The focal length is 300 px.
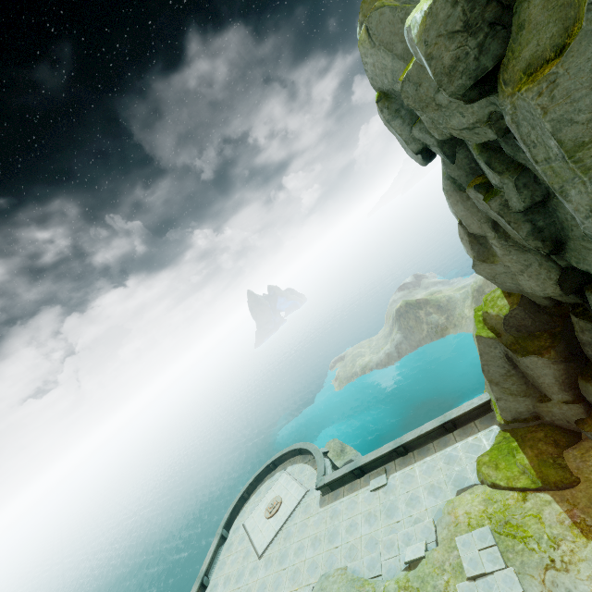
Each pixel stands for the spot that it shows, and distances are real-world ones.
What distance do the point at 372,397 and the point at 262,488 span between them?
30.2 m

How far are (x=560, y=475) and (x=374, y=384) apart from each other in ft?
147

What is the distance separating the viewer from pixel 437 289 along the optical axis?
210ft

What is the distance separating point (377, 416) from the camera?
48.6m

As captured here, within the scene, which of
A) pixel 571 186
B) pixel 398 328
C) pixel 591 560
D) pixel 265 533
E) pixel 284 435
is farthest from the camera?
pixel 284 435

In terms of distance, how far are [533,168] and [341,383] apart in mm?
58188

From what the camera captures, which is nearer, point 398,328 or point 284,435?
point 398,328

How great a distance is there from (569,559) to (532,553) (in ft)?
3.80

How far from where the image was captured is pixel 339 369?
2598 inches

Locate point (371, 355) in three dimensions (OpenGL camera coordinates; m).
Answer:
(15.73, -12.45, -61.75)

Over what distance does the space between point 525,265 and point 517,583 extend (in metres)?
11.8

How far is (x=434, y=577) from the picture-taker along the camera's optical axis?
42.3ft

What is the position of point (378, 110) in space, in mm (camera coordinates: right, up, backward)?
(3608, 8082, -12898)

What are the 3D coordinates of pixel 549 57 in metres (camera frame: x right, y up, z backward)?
(3.44, 3.23, -4.02)

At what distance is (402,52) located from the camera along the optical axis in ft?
33.0

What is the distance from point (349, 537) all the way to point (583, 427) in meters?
14.0

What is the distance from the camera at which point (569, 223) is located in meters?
8.80

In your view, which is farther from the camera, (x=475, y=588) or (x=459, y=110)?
(x=475, y=588)

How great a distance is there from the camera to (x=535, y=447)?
46.2 feet

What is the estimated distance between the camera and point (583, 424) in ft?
43.4

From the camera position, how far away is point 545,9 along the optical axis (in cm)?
395

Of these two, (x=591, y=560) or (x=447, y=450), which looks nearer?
(x=591, y=560)

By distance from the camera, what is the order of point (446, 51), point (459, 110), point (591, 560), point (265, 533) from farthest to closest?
point (265, 533), point (591, 560), point (459, 110), point (446, 51)
